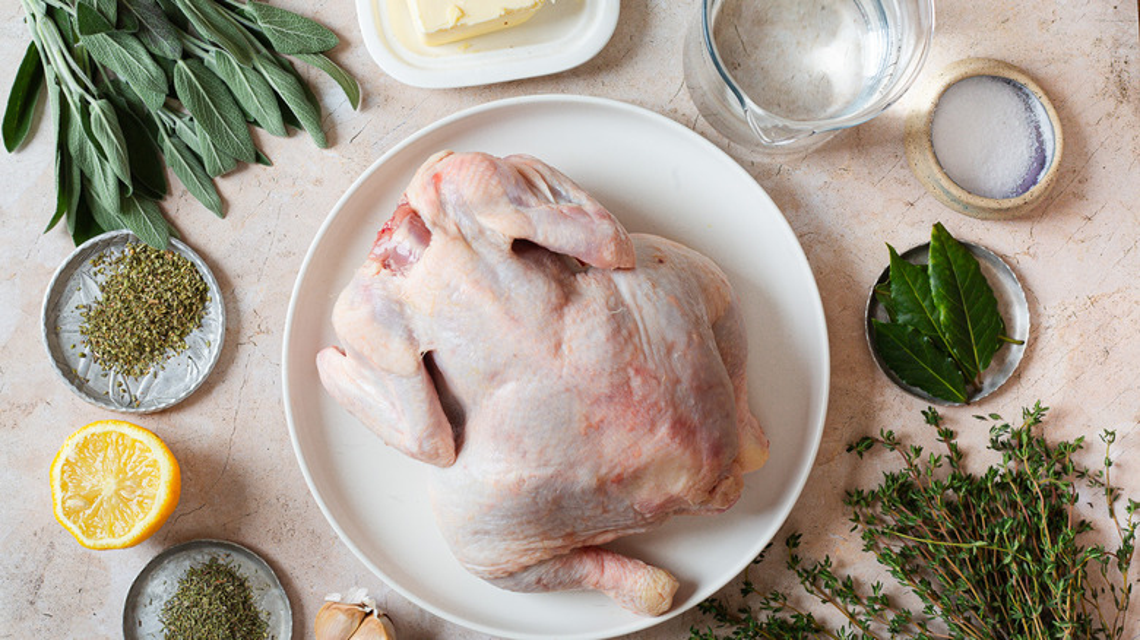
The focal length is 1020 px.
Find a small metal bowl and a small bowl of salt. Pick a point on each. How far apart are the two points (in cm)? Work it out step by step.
Small metal bowl: pixel (110, 382), depth ≈ 52.8 cm
Small bowl of salt: pixel (985, 141), depth ≈ 51.3 cm
Gap in the image plane ≈ 46.2 cm
Depth gap = 52.8 − 51.3 = 1.5 cm
Distance = √(gap in the image plane² + depth gap²) = √(46.2² + 1.5²) = 46.2 cm
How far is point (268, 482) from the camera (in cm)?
53.9
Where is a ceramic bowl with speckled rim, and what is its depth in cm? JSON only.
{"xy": [939, 173], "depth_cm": 50.9}
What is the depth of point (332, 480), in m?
0.51
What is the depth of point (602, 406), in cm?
42.7
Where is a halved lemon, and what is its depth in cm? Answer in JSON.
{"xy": [114, 484], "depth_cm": 50.6}
